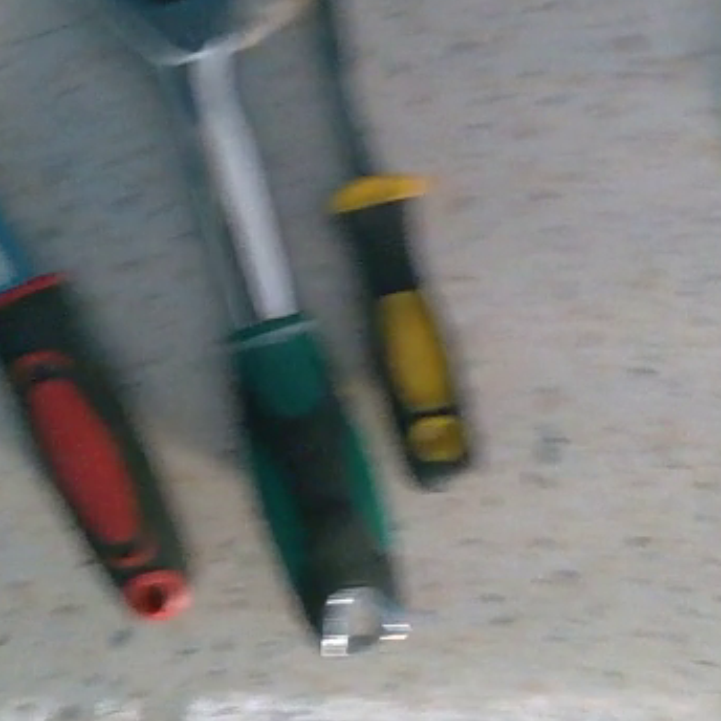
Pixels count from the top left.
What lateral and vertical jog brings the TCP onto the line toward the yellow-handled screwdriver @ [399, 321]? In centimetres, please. 0.7 cm right, then 0.2 cm up.
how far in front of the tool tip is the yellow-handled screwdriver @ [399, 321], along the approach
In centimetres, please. About 6.6 cm.
